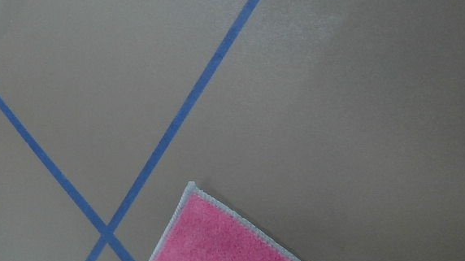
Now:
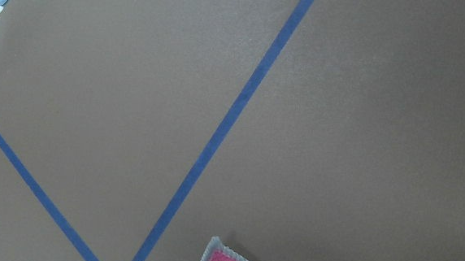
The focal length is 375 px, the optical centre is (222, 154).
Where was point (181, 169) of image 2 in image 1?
[163, 123]
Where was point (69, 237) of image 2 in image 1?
[65, 187]
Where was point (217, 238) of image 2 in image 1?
[193, 183]
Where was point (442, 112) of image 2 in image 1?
[387, 66]
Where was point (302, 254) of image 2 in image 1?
[264, 194]
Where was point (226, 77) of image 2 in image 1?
[203, 38]
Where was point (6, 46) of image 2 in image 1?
[2, 13]
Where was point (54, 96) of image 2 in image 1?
[48, 59]
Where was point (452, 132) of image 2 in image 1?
[394, 84]
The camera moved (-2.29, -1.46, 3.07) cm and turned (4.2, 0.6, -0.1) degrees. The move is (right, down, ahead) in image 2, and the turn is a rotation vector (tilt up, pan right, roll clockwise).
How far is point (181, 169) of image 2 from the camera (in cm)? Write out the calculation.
Same point in image 1: (163, 123)
Lens distortion: small
With the camera's turn undone = (163, 123) rotated by (-4.2, -0.6, 0.1) degrees = (159, 150)
Disparity in x = 159 − 181 = -22 px
Pixels from centre = 159 − 222 = -63 px
Depth = (focal length × move right − pixels from centre × move ahead) ÷ disparity = (375 × (-2.29) − (-63) × 3.07) ÷ (-22) = (-858.75 − (-193.41)) ÷ (-22) = -665.34 ÷ (-22) = 30.2 cm
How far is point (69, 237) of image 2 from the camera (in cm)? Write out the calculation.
Same point in image 1: (65, 187)
Lens distortion: small
With the camera's turn undone = (65, 187) rotated by (-4.2, -0.6, 0.1) degrees = (59, 215)
Disparity in y = 215 − 237 = -22 px
Pixels from centre = 215 − 154 = 61 px
Depth = (focal length × move down − pixels from centre × move ahead) ÷ disparity = (375 × (-1.46) − 61 × 3.07) ÷ (-22) = (-547.5 − 187.27) ÷ (-22) = -734.77 ÷ (-22) = 33.4 cm
